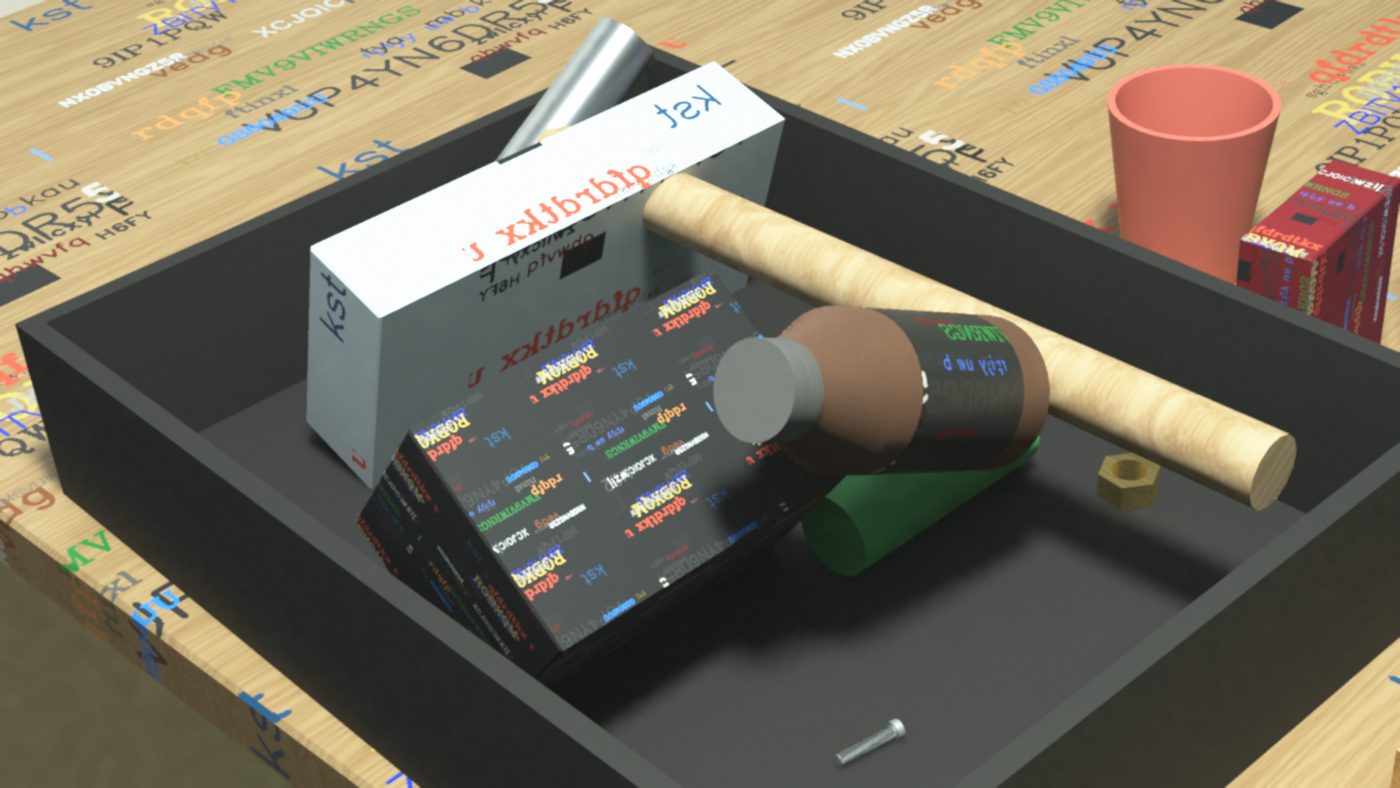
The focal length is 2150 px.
1. the depth at the bolt at (x=871, y=742)?
65.4cm
2. Let me check the distance from the box at (x=589, y=489) to the bolt at (x=871, y=742).
11.6cm
3. If you stretched a string from the cup at (x=1191, y=176) straight to point (x=436, y=410), how long would it be?
30.1cm
